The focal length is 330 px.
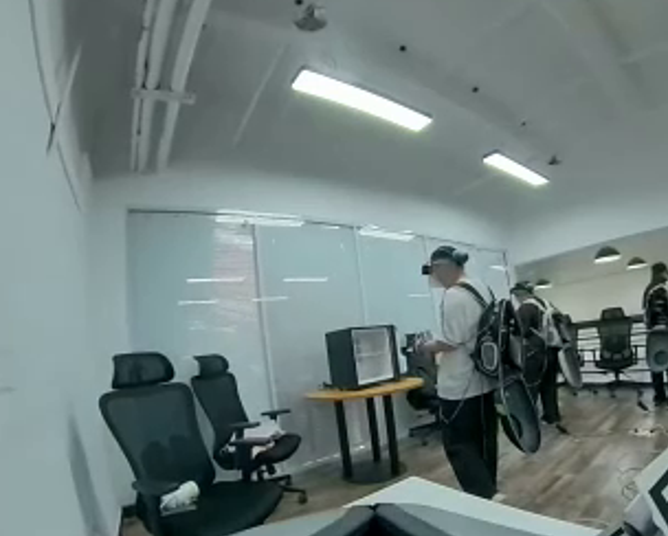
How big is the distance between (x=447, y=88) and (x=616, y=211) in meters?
3.210

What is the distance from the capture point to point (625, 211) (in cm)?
399.7

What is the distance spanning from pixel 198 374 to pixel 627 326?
200.42 inches

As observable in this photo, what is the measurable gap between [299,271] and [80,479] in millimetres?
2447

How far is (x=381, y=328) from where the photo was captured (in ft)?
9.154

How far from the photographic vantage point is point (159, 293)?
8.320ft

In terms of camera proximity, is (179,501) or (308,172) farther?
(308,172)

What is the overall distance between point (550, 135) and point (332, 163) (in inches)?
123.45

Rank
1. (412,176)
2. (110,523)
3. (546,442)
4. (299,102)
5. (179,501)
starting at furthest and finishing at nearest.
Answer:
(412,176), (299,102), (546,442), (110,523), (179,501)

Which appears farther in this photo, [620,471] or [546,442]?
[546,442]

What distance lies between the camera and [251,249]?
306.3 cm

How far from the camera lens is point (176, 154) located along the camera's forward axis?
113.87 inches

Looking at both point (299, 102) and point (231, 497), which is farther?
point (299, 102)

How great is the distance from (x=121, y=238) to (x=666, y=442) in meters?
4.770

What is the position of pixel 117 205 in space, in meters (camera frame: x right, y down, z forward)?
(-1.722, -0.563, 2.516)

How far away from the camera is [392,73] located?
9.829 feet

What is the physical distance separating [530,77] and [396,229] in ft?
7.681

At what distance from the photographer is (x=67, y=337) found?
1.480 meters

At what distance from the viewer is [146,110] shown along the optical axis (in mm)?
2062

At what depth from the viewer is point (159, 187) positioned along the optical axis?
274.7cm

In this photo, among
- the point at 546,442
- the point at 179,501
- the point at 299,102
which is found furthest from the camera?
the point at 299,102

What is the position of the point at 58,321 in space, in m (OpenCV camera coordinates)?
(-1.329, 0.187, 1.365)

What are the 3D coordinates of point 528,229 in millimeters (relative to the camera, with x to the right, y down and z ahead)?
(3251, -775, 5191)
